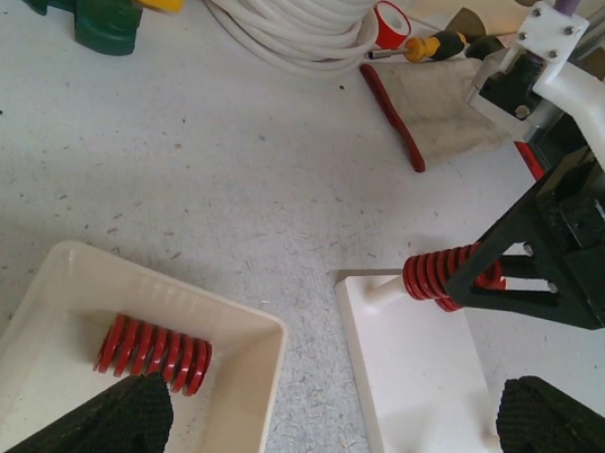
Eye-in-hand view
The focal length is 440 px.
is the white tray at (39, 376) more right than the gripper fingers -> no
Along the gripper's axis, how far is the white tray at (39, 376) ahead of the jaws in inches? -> ~3.5 inches
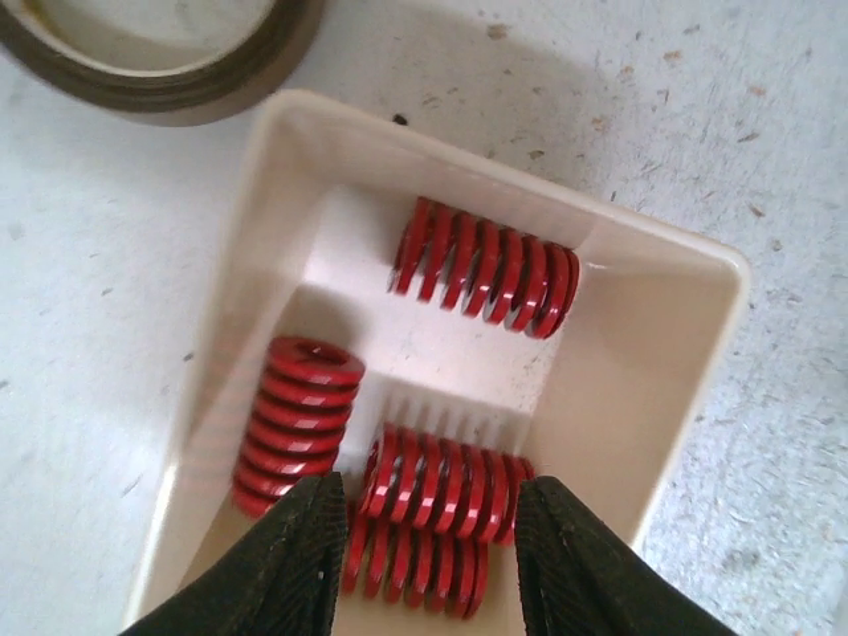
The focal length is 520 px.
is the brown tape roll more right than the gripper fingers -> no
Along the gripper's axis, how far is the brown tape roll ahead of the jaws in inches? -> ~3.2 inches
